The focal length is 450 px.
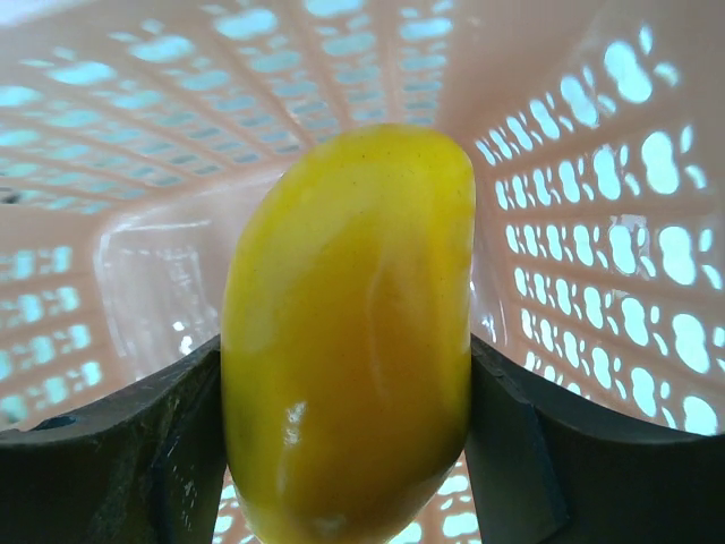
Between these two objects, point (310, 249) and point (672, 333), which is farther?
point (672, 333)

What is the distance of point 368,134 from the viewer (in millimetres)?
104

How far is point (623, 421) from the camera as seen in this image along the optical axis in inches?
2.88

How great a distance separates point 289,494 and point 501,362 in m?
0.058

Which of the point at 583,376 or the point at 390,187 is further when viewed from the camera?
the point at 583,376

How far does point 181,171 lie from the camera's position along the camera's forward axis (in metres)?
0.217

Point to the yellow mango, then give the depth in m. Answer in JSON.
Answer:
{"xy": [346, 285], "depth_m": 0.093}

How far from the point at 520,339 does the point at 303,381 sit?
16.4cm

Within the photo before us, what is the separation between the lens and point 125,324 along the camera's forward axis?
10.73 inches

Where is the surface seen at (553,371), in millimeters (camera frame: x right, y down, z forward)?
(87, 43, 201)

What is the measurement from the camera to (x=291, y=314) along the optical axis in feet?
0.309

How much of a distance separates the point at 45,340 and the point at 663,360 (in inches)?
10.73

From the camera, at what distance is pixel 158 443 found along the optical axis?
0.252ft

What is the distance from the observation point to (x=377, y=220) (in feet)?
0.308

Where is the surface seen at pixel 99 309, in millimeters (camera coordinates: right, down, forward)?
(-159, 21, 266)

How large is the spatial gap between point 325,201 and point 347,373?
37mm

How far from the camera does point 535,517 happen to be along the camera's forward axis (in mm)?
79

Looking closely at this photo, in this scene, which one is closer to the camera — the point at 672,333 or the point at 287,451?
the point at 287,451
